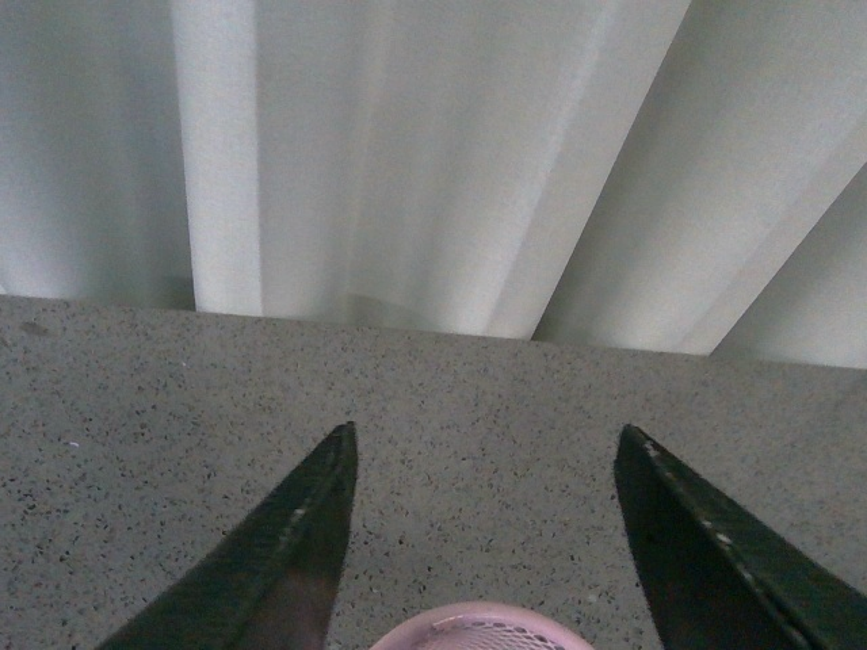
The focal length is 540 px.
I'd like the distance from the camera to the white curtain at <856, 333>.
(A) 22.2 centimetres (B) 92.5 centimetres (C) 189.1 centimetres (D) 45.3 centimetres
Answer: D
